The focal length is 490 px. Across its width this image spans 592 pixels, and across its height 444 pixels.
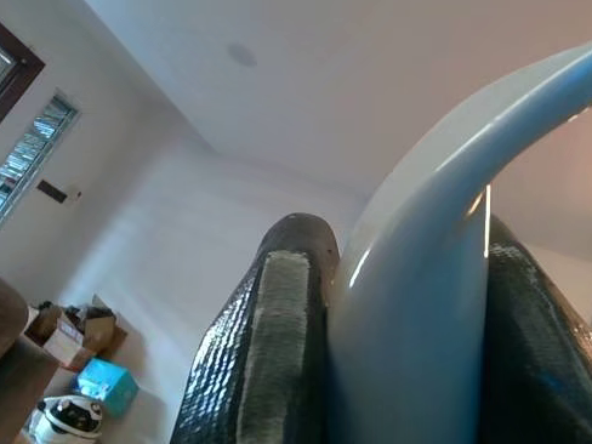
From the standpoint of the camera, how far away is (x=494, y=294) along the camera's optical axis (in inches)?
2.51

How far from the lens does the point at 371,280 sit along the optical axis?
6.0 cm

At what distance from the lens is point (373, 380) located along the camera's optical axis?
0.196ft

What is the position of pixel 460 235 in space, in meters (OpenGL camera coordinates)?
(0.020, -0.002, -0.058)

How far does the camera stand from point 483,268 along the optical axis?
0.061 m

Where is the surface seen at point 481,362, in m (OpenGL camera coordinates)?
(0.023, -0.018, -0.061)

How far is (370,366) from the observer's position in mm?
60

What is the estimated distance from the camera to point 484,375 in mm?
61

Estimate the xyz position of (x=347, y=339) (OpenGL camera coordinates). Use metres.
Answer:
(0.006, -0.015, -0.061)

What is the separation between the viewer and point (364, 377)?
6.0 centimetres

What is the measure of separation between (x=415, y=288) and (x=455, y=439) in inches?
0.76

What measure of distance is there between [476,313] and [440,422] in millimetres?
14

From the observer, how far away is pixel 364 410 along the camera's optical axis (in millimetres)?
60

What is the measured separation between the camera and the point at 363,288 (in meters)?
0.060
